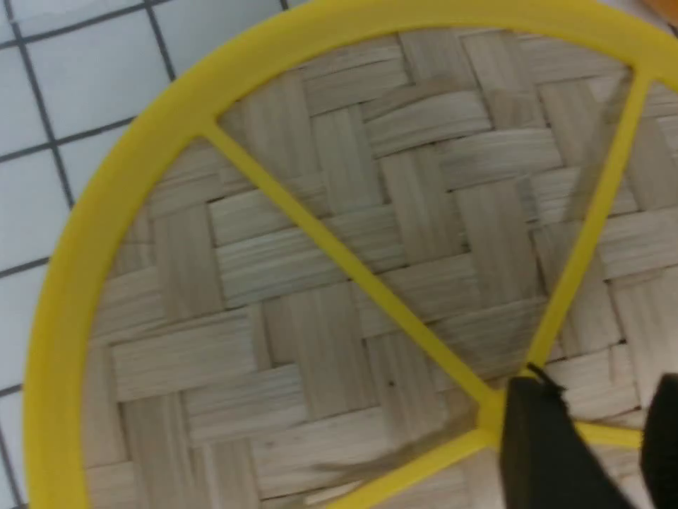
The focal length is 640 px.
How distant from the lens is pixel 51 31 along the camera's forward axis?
223 mm

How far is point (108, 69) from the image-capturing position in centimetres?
22.0

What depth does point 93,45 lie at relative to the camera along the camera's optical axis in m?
0.222

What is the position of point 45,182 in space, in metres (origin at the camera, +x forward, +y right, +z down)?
(0.215, -0.097, -0.024)

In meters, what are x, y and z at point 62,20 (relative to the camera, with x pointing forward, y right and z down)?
(0.223, -0.095, -0.081)

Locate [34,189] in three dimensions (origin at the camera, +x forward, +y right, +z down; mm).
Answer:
(215, -101, -22)

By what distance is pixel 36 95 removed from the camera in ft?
0.724

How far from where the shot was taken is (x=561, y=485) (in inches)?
3.24

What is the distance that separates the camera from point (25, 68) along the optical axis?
223mm

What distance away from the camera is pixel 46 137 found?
21.8 cm

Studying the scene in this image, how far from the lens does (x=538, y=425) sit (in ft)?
0.313

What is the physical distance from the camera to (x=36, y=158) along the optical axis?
217 millimetres
